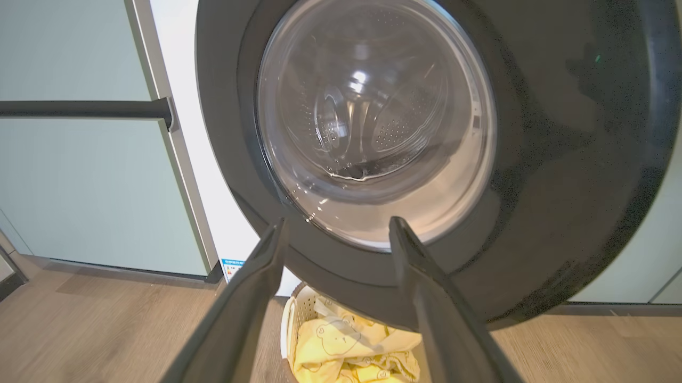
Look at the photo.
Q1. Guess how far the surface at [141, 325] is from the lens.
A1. Approximately 61.9 centimetres.

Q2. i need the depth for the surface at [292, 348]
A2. About 46.1 centimetres from the camera.

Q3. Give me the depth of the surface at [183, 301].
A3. It's 68.3 centimetres away.

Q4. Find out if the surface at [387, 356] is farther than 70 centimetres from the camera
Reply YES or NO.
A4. NO

